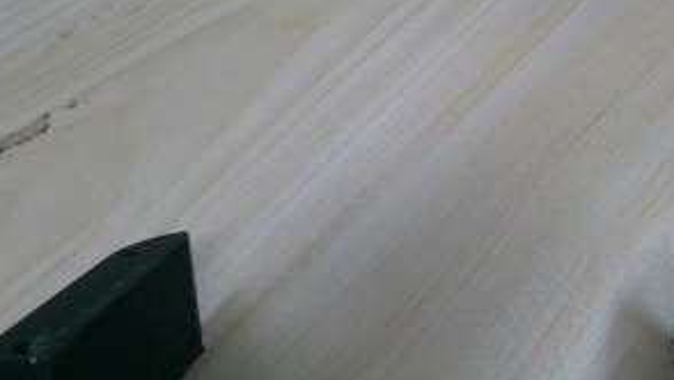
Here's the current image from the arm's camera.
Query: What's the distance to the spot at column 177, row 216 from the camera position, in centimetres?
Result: 11.5 centimetres
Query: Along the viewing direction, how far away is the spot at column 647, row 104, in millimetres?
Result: 118 millimetres
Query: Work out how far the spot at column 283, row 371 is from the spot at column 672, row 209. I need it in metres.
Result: 0.091 metres
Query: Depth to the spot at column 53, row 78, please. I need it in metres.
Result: 0.139 metres
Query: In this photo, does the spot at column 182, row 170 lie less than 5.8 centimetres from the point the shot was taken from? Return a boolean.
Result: false
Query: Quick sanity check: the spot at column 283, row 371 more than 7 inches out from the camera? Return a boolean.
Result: false
